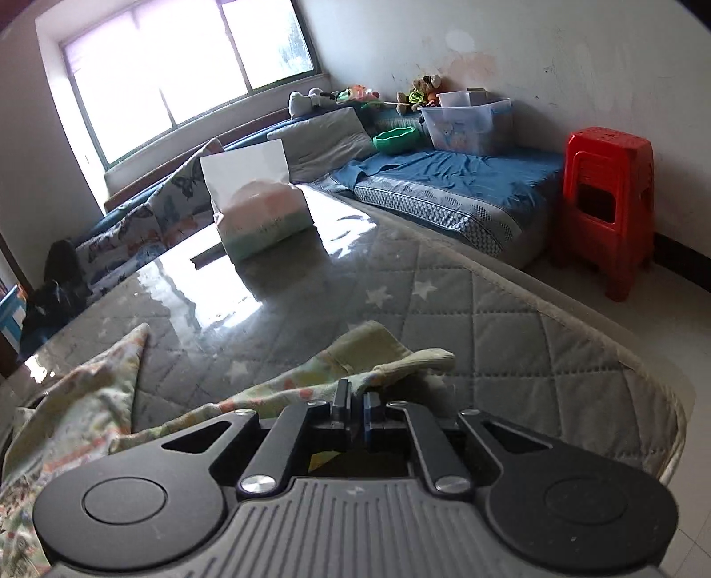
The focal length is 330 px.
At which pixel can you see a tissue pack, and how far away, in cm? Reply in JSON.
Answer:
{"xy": [262, 214], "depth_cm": 38.5}

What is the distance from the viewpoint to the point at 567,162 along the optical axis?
0.902 m

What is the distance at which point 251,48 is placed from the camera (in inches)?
81.84

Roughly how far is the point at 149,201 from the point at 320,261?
1.765 m

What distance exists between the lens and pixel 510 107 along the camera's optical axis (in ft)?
3.966

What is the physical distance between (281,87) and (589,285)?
2638 mm

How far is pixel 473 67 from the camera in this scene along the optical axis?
1302 millimetres

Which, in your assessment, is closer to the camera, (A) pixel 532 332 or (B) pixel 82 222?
(A) pixel 532 332

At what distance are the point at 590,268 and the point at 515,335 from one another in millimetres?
1255

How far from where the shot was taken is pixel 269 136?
178.9 cm

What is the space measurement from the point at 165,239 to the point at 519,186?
175.8 centimetres

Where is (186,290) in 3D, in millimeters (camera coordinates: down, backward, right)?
(-22, -390, -220)

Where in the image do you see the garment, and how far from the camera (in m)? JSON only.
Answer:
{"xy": [89, 400], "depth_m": 0.253}

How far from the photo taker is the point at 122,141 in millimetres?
1953

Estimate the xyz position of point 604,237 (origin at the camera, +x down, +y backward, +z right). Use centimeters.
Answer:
(-24.1, -89.2, 86.0)

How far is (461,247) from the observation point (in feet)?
0.973

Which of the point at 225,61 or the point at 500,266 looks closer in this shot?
the point at 500,266

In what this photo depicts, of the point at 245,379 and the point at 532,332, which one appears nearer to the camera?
the point at 532,332

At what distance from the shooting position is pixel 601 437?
0.423 ft

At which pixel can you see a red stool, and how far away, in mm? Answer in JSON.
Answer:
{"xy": [609, 200], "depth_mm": 838}
